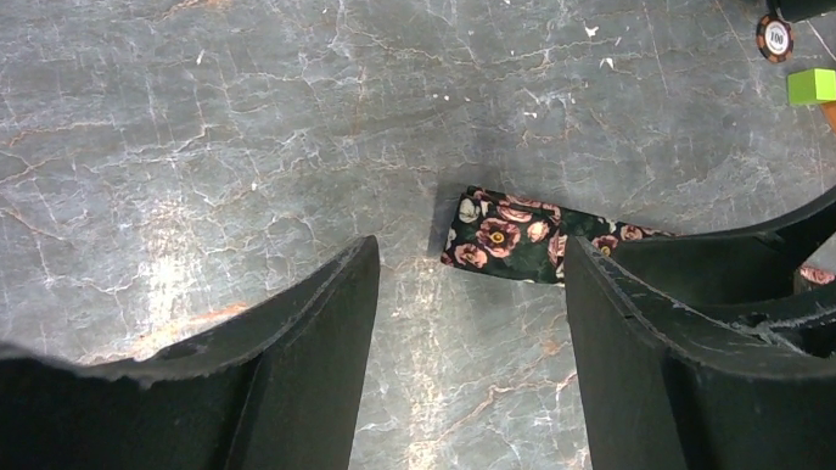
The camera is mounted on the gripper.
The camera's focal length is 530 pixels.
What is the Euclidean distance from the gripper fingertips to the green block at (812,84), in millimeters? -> 389 millimeters
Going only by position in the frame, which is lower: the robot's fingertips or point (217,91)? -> the robot's fingertips
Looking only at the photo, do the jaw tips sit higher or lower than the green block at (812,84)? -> lower
